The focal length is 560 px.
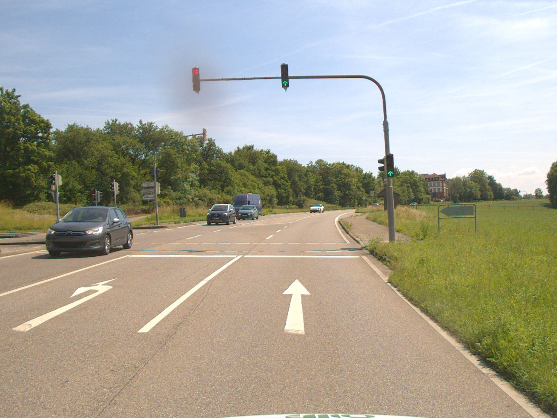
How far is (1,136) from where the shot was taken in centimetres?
5979

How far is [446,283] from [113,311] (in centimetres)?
535

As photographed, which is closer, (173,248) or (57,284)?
(57,284)

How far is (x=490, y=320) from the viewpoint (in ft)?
20.3

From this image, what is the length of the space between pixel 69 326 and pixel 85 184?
61.4m

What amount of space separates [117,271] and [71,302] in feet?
14.6

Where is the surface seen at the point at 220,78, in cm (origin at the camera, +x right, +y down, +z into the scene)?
(-220, -470, 2142)

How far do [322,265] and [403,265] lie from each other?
2983mm

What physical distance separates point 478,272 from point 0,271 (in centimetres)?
1081

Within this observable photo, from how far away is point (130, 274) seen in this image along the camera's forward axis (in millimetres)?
12427

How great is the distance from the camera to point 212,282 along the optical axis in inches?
438

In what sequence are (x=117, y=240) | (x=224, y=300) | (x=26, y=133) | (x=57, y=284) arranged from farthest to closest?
(x=26, y=133), (x=117, y=240), (x=57, y=284), (x=224, y=300)

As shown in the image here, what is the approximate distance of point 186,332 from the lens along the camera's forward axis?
6.84 m

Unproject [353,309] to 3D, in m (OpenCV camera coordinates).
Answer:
(1.12, 1.44, 8.42)

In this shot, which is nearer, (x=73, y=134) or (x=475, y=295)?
(x=475, y=295)

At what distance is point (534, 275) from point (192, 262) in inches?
353

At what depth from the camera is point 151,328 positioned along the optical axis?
7.11 meters

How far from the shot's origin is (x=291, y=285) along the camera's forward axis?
10.7 meters

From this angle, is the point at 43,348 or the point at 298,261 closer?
the point at 43,348

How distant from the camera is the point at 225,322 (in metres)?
7.43

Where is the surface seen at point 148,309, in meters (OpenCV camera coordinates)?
(-1.89, 1.40, 8.28)

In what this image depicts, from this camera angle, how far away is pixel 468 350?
5996 millimetres

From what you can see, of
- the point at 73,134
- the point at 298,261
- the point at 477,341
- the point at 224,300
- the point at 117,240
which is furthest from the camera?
the point at 73,134
